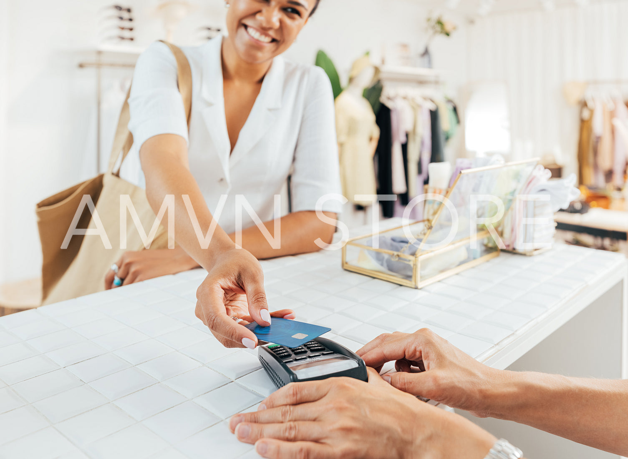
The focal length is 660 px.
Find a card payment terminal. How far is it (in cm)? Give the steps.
Position in the image: (310, 362)
Edges: (260, 361), (363, 362)
Size in pixels = √((363 - 260)² + (362 - 361)²) = 103 px
Physical size ≈ 10.1 cm
Depth = focal length · physical size / size in pixels = 660 · 10.1 / 103 = 64.7 cm
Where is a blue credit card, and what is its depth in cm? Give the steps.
Position in the image: (287, 332)
Edges: (246, 327), (330, 330)
Size in pixels = √((330 - 246)² + (330 - 327)²) = 84 px
Physical size ≈ 8.6 cm
Depth = focal length · physical size / size in pixels = 660 · 8.6 / 84 = 67.6 cm
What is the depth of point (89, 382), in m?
0.658
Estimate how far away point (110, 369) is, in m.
0.679
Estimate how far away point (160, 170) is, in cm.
92.7
